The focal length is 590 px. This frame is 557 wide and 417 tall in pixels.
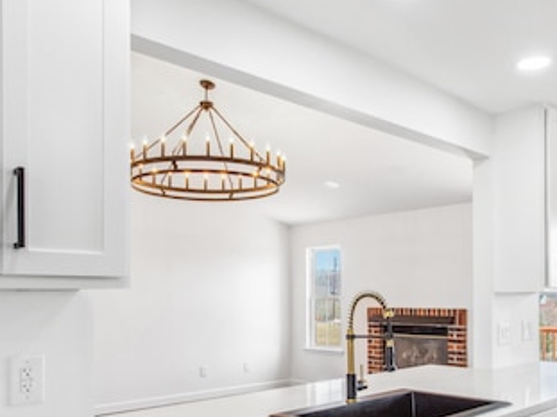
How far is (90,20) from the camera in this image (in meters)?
1.44

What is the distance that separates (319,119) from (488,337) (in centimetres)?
211

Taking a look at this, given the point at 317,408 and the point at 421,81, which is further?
the point at 421,81

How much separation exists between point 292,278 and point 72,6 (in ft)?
22.5

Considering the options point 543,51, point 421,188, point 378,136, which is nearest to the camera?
point 543,51

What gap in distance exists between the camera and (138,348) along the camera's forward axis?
6485mm

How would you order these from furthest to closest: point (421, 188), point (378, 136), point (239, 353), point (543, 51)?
point (239, 353), point (421, 188), point (378, 136), point (543, 51)

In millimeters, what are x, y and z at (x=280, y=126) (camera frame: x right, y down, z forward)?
(29, -635, 4758)

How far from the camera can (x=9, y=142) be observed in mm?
1289

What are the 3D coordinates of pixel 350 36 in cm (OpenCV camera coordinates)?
(30, -69, 246)

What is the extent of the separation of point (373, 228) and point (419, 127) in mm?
4451

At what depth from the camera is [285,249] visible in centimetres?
818

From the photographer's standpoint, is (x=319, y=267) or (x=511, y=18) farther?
(x=319, y=267)

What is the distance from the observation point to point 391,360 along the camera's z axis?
7.96 feet

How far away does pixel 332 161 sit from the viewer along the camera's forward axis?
221 inches

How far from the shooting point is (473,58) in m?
2.66

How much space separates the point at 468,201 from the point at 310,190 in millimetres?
1745

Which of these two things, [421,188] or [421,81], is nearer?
[421,81]

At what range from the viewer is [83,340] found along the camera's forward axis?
163 cm

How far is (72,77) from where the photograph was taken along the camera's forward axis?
4.59 feet

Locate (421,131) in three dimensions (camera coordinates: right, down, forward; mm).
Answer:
(722, -376, 2946)

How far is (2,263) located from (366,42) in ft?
5.79

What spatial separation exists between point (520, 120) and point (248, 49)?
187 cm
